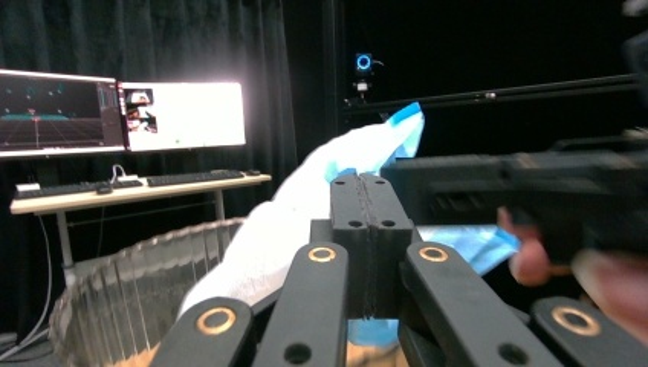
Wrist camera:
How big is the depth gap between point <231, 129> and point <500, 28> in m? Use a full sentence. Relative to the camera, point <231, 129> is deeper than point <500, 28> by 0.80 m.
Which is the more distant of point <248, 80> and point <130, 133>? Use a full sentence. Between point <248, 80> and point <130, 133>, the greater distance from the camera belongs to point <248, 80>.
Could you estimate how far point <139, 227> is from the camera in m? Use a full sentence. Point <139, 227> lies at roughly 1.77 m from the camera.
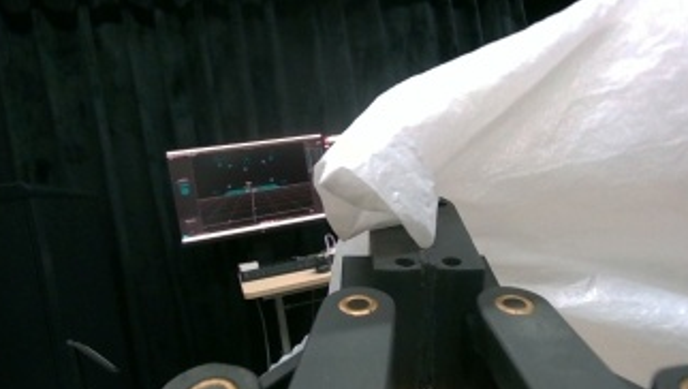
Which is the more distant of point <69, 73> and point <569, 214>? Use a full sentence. Between point <69, 73> and point <569, 214>, the greater distance from the camera belongs to point <69, 73>.
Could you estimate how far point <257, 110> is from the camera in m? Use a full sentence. Point <257, 110> lies at roughly 2.03 m from the camera.
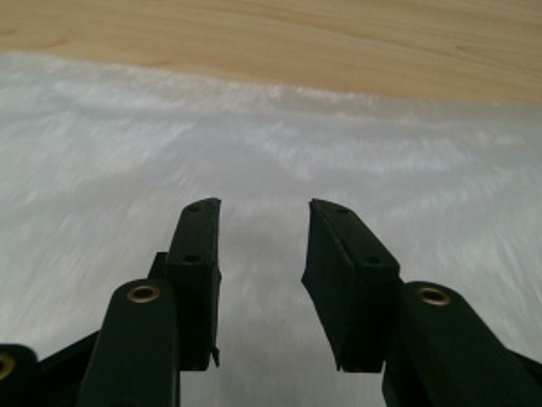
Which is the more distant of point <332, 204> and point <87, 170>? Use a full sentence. Between point <332, 204> and point <87, 170>, the greater distance from the camera belongs to point <87, 170>.
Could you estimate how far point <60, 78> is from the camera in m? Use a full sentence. Point <60, 78> lies at roughly 0.20 m from the camera.
